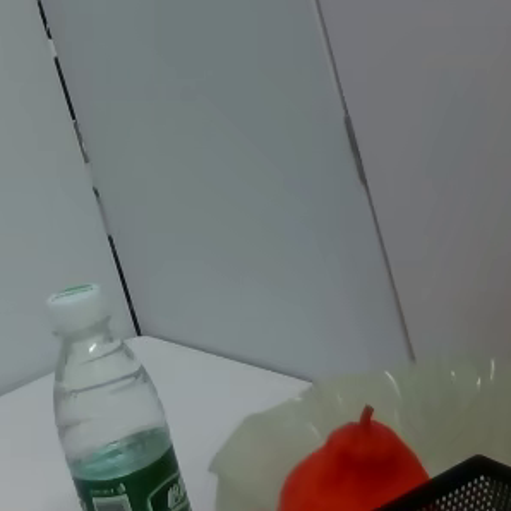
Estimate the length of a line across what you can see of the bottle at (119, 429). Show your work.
Physical size ≈ 5.9 cm
Edges: (62, 446), (164, 416)
Size in pixels = √((164 - 62)² + (446 - 416)²) = 106 px
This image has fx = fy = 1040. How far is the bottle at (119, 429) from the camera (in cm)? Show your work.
Distance = focal length × physical size / size in pixels = 1040 × 5.9 / 106 = 57.9 cm
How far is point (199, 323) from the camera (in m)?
0.955
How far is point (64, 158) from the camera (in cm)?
103.6
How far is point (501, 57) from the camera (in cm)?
56.0
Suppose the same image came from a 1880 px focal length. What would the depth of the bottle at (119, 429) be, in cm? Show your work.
Distance = focal length × physical size / size in pixels = 1880 × 5.9 / 106 = 104.6 cm
